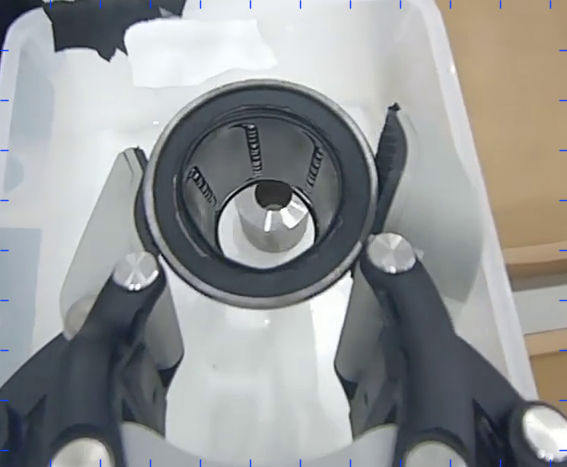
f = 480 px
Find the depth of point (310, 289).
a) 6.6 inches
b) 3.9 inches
b) 3.9 inches
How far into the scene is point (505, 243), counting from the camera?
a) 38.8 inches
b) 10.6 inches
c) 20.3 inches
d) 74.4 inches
b) 10.6 inches
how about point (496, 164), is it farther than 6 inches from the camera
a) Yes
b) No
a) Yes
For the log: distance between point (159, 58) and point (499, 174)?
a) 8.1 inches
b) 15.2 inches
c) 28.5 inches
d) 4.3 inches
a) 8.1 inches
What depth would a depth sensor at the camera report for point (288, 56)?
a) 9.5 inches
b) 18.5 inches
a) 9.5 inches
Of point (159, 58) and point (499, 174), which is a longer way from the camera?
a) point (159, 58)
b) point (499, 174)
b) point (499, 174)
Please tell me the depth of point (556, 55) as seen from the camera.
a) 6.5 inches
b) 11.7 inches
b) 11.7 inches
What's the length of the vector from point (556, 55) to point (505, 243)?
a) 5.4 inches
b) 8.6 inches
a) 5.4 inches
